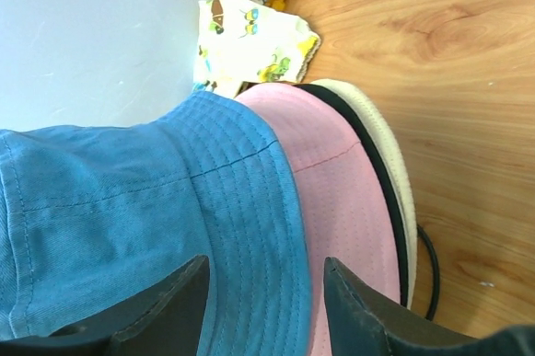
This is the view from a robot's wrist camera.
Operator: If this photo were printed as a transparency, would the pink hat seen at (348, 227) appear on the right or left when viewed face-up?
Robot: right
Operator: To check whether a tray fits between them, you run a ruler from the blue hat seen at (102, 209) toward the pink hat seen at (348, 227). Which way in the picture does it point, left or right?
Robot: right
